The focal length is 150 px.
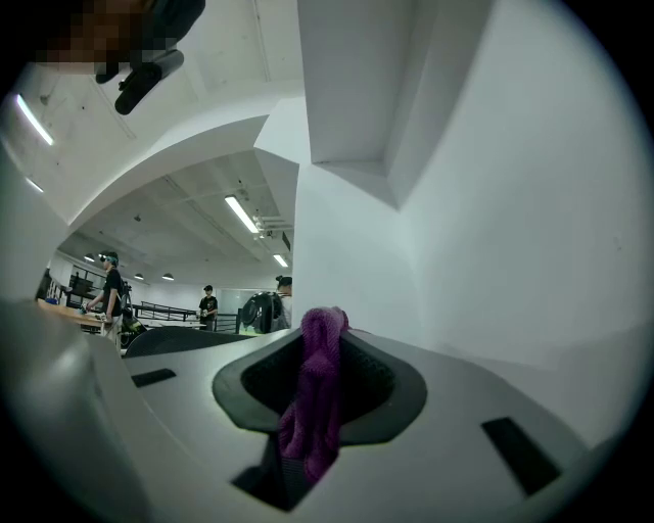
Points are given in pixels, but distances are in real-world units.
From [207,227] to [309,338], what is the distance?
15.362ft

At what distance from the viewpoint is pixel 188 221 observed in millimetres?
3101

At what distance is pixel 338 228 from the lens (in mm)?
271

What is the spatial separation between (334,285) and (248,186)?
2.904 meters

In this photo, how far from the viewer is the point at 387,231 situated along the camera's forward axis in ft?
0.873

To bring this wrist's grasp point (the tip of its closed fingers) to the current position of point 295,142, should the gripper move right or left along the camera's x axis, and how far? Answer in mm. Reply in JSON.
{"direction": "left", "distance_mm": 79}

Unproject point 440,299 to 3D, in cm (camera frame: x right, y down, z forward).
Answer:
(15.4, 5.4, 17.8)

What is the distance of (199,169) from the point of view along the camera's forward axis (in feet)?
6.375

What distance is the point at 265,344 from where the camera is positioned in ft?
0.253

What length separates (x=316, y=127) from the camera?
0.245 m

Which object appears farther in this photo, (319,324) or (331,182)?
(331,182)

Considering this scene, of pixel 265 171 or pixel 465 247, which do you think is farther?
pixel 265 171

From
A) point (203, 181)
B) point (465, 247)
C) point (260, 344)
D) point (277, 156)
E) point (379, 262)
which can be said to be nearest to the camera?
point (260, 344)

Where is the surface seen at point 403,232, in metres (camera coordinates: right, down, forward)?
(0.140, -0.050, 0.265)

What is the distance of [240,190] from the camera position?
8.060ft

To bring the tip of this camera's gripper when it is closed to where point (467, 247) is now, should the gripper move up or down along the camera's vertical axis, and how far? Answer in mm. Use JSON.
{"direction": "up", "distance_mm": 66}

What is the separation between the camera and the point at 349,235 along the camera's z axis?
0.873 feet

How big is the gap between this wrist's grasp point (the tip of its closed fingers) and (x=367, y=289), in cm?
14.8

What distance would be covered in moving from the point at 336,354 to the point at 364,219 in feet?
0.773

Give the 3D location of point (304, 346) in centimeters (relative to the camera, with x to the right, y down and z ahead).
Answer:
(-1.5, 6.0, 9.7)

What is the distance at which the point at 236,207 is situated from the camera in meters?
2.385

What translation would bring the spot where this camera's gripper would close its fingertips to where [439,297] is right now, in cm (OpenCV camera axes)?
(16.1, -0.1, 7.3)

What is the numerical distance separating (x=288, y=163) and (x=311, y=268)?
302 mm

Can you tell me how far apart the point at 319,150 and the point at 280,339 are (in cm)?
35.5

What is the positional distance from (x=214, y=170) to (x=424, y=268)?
311.5cm

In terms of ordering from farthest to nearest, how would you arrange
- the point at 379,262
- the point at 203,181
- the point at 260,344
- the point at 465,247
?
the point at 203,181 > the point at 379,262 > the point at 465,247 > the point at 260,344

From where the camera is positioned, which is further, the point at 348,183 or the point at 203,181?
the point at 203,181
